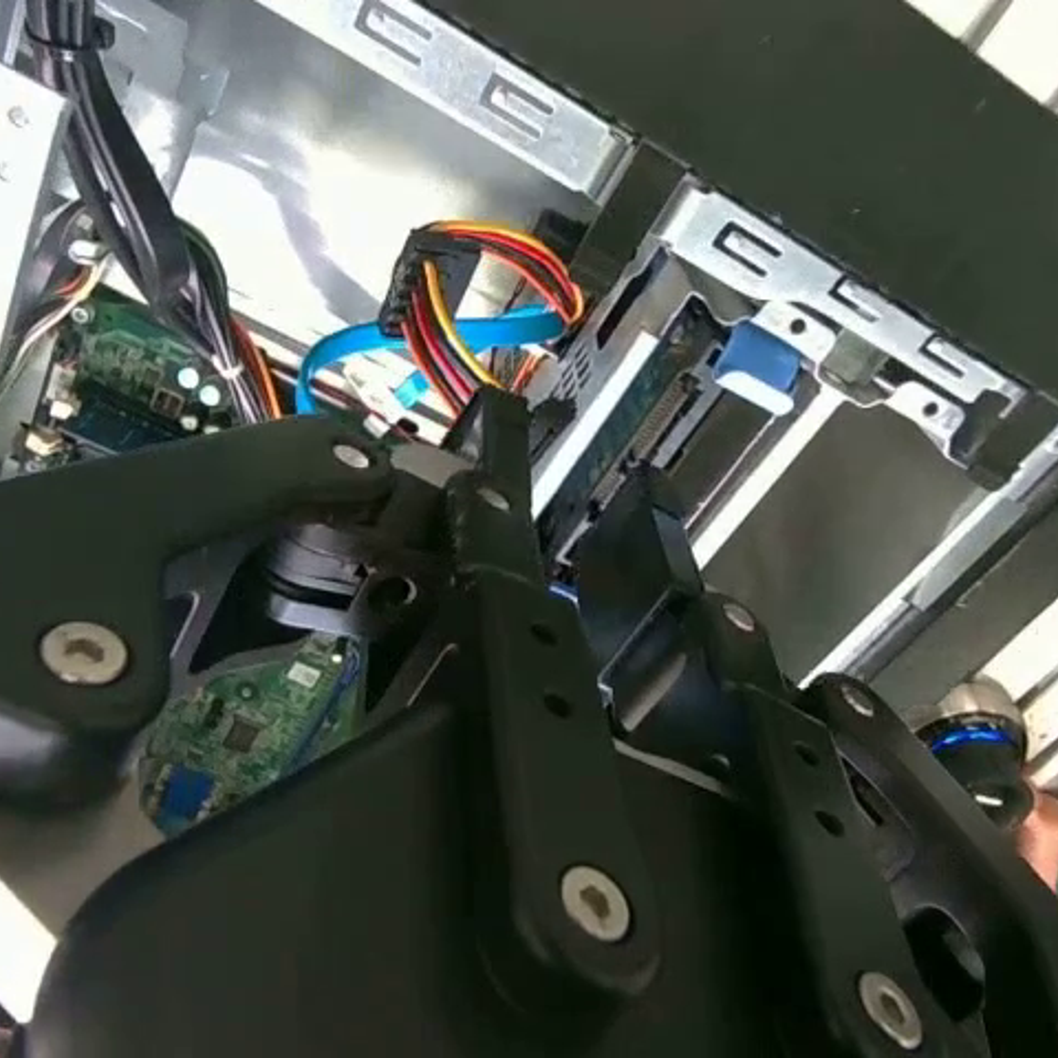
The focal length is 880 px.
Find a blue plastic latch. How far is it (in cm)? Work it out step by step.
Location: (757, 369)
Edges: (724, 349), (795, 384)
Size in pixels = √((795 - 724)² + (384 - 349)²) = 79 px
True size ≈ 1.7 cm
Distance = focal length × true size / size in pixels = 880 × 1.7 / 79 = 18.9 cm
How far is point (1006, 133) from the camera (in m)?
0.138
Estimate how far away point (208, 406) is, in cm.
33.0
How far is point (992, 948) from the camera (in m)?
0.087
